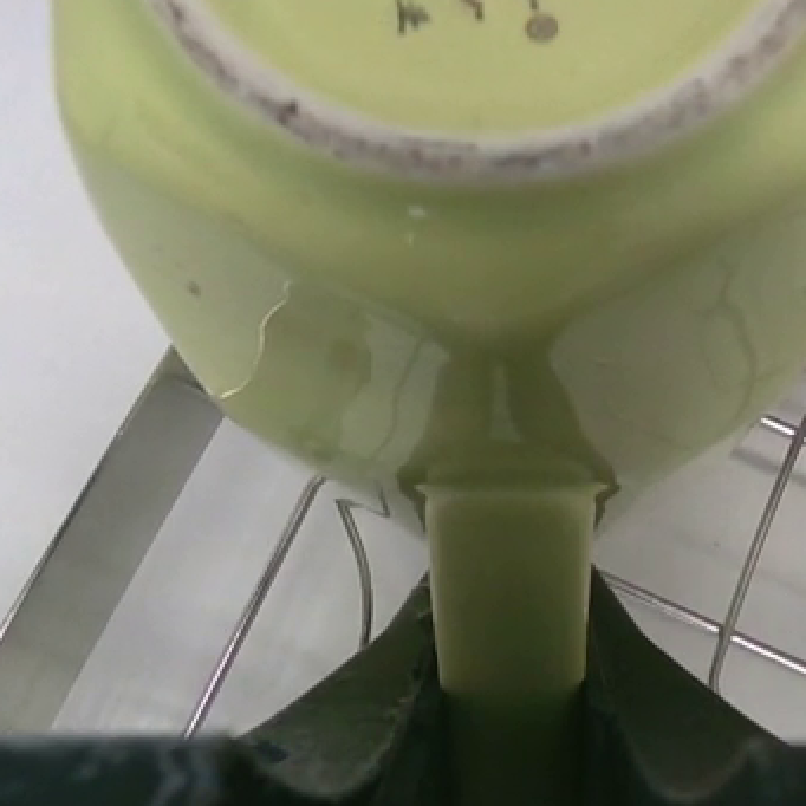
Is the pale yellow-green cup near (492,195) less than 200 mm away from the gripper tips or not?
yes

